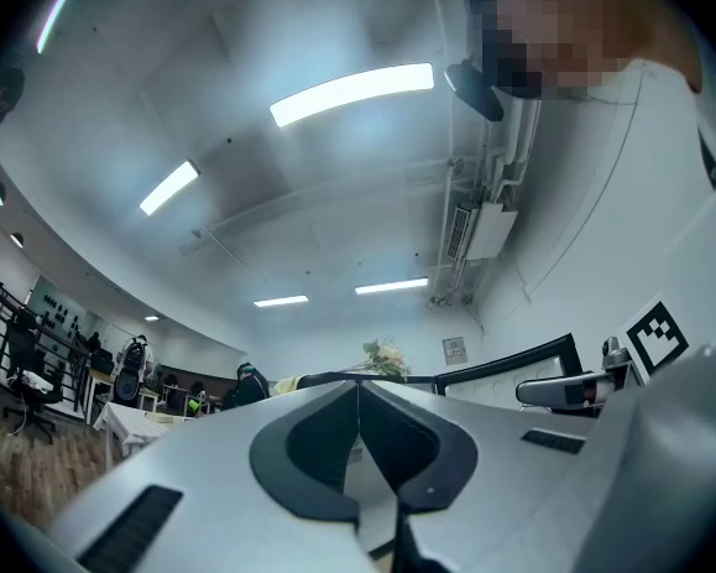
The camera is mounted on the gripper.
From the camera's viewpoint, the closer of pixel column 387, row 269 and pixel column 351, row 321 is pixel column 387, row 269.
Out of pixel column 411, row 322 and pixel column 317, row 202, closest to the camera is pixel column 317, row 202.
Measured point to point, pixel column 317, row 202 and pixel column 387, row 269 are 1.9 m apart.
